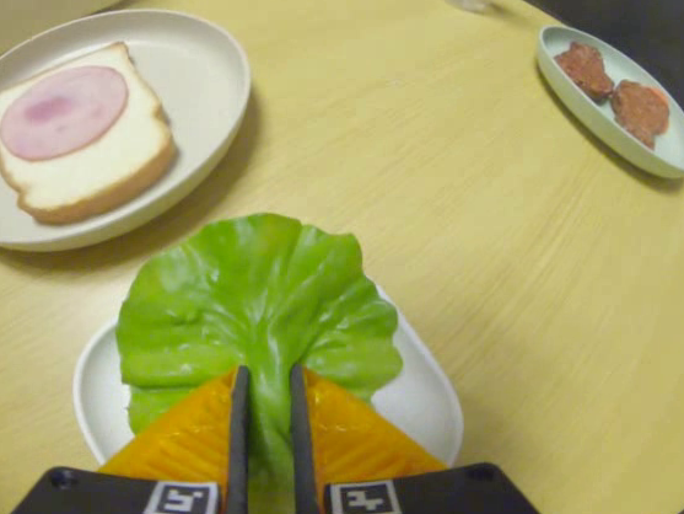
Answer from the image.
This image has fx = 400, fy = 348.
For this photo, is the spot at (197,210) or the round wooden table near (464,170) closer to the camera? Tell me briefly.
It's the spot at (197,210).

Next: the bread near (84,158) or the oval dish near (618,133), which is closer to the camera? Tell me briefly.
The bread.

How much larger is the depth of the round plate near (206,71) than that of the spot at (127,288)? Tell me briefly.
Roughly 5.0 cm farther from the camera.

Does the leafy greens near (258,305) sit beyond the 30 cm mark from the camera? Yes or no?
No.

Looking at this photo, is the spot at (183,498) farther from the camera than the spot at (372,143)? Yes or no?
No.

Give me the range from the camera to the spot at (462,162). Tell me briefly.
Approximately 23.9 cm.

